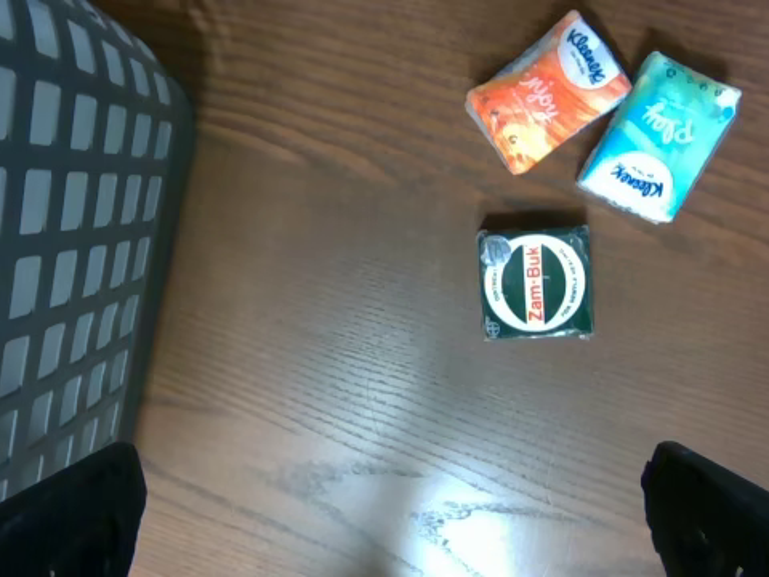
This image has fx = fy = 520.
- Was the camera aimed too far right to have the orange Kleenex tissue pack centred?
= no
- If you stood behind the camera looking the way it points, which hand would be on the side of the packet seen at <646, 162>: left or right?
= right
